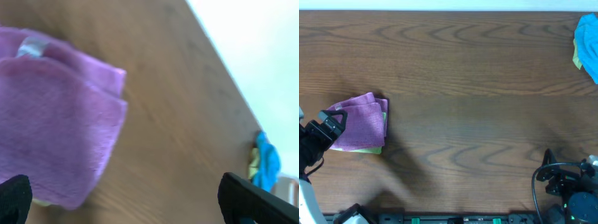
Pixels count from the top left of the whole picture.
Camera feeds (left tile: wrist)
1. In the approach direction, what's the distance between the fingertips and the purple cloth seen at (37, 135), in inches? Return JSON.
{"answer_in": 4}
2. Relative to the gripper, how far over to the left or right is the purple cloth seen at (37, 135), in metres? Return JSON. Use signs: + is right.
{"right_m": -0.08}
